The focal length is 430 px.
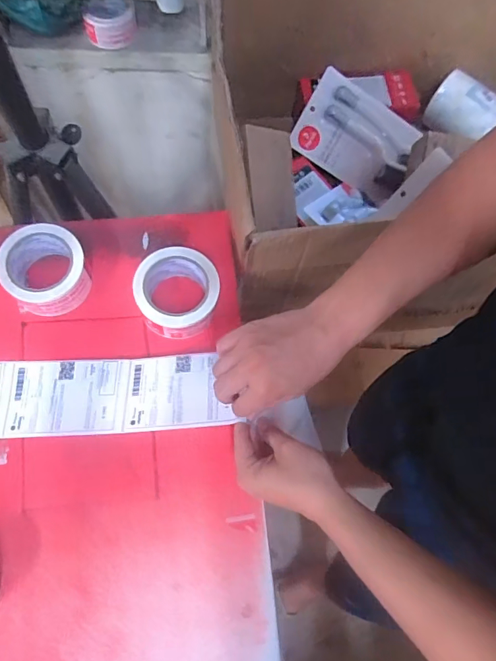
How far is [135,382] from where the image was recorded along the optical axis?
1.739ft

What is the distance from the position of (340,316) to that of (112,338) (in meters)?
0.307

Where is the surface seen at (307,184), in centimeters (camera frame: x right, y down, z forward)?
(10.7, -26.6, 86.6)

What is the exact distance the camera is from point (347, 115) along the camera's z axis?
934mm

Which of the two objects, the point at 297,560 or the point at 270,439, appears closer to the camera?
the point at 270,439

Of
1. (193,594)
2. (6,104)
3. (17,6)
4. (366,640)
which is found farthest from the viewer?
(366,640)

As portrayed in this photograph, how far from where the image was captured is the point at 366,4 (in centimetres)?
89.1

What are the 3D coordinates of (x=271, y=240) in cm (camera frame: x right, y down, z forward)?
(2.5, -9.8, 51.6)

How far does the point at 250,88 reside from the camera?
3.219 feet

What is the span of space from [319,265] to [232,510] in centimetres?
33.5

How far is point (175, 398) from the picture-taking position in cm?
51.1

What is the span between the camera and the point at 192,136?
1.128 metres

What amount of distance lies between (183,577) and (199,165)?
1.027m

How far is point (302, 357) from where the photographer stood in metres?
0.414

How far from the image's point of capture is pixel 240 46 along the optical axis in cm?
88.8

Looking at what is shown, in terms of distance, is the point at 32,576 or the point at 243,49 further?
the point at 243,49

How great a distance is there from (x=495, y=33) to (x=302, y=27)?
0.417m

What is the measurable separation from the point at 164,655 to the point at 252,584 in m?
0.124

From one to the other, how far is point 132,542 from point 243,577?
13.7 centimetres

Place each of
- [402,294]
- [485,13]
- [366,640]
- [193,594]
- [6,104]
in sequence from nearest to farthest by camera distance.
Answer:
[402,294]
[193,594]
[6,104]
[485,13]
[366,640]

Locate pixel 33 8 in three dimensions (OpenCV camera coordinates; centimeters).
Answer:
(-39.7, -58.1, 86.0)

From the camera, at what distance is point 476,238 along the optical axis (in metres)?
0.408
